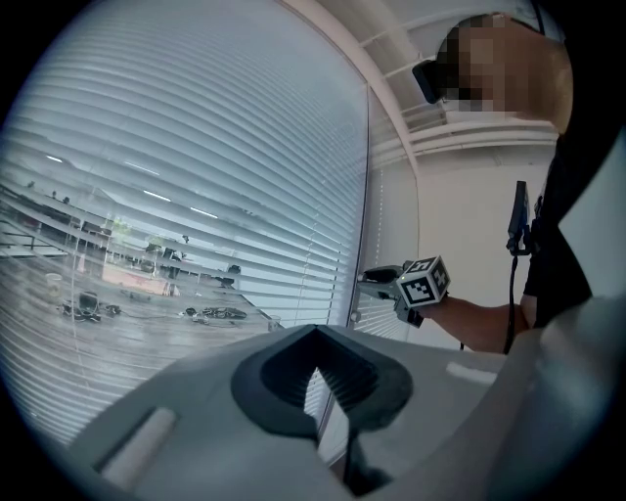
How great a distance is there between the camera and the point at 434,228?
4.536 ft

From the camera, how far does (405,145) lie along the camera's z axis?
47.16 inches

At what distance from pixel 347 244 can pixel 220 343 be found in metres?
0.369

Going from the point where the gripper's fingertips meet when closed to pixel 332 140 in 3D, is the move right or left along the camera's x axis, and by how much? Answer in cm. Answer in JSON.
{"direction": "right", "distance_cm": 4.0}

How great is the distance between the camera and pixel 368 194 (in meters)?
0.510

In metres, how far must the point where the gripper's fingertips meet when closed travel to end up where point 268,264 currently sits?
0.166

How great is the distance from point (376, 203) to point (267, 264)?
0.499m

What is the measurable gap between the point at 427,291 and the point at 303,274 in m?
0.237

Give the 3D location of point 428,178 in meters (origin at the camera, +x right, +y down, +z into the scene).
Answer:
(1.512, -0.946, 1.576)

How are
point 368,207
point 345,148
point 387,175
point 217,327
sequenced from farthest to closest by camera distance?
point 387,175 → point 368,207 → point 345,148 → point 217,327

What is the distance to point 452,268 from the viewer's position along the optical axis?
3.864ft

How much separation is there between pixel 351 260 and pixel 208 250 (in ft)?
1.162

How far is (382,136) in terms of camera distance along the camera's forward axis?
2.359ft

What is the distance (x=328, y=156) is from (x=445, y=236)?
5.483 ft

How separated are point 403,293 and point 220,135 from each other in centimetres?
42.0

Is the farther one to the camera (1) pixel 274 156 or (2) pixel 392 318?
(2) pixel 392 318

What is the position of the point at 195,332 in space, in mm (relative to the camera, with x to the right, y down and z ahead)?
(-171, 118, 159)

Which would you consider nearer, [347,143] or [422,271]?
[422,271]

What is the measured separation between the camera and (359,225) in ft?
1.507

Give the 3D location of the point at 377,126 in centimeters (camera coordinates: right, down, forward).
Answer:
(35.2, -70.2, 66.5)

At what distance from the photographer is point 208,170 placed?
0.172m

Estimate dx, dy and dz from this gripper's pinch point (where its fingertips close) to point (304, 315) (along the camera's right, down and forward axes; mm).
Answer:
(-31, 90, 193)

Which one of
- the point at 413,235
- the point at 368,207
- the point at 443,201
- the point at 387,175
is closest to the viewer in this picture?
the point at 368,207

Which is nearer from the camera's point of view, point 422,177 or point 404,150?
point 404,150

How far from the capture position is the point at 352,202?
1.424 feet

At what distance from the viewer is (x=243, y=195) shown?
0.699 ft

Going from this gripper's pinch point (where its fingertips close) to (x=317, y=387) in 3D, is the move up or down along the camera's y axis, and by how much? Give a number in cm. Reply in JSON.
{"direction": "down", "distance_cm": 30.4}
